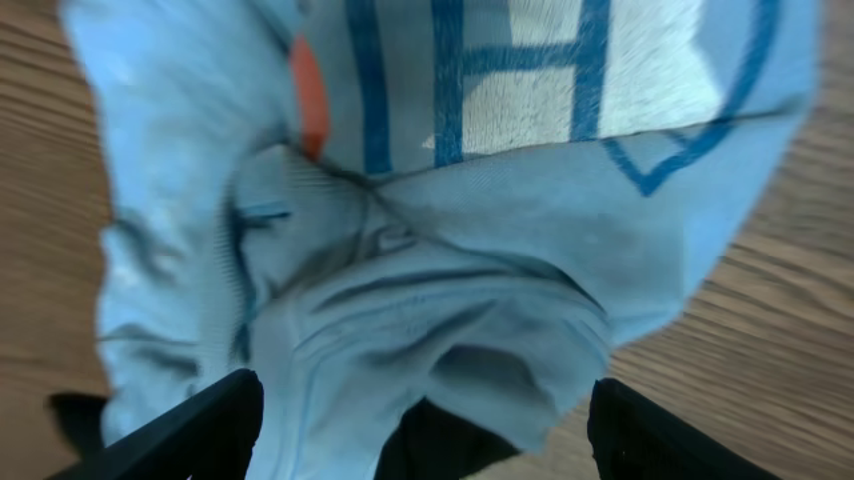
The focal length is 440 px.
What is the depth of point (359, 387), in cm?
13.7
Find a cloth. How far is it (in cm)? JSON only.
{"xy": [437, 182], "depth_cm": 12.1}
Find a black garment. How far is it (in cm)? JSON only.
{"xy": [441, 448], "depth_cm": 16.7}
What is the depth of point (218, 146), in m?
0.143
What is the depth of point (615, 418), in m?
0.084
